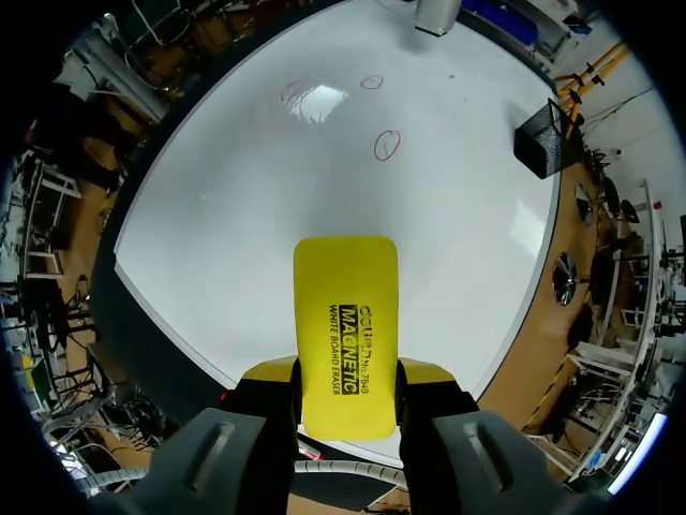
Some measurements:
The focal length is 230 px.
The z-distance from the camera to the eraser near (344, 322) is 92 millimetres.
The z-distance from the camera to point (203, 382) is 220 millimetres.
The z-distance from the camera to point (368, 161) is 238 millimetres.
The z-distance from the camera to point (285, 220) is 233 millimetres.
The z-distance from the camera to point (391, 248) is 98 millimetres.
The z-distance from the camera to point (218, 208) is 232 millimetres.
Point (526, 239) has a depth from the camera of 239 millimetres.
